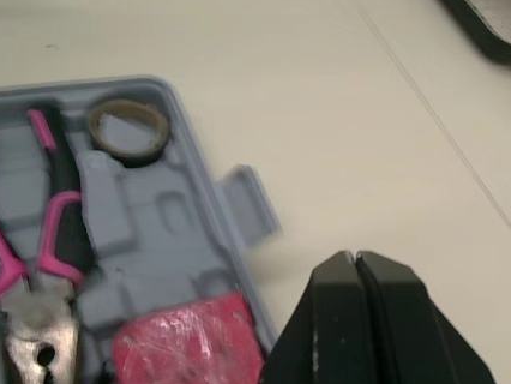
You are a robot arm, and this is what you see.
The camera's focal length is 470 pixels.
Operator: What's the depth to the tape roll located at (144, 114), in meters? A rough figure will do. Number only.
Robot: 0.26
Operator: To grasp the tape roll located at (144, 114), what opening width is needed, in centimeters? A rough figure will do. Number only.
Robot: 4
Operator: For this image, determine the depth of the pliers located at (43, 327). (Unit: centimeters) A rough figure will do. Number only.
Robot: 19
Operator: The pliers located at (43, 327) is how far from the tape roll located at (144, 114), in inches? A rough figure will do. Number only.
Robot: 5
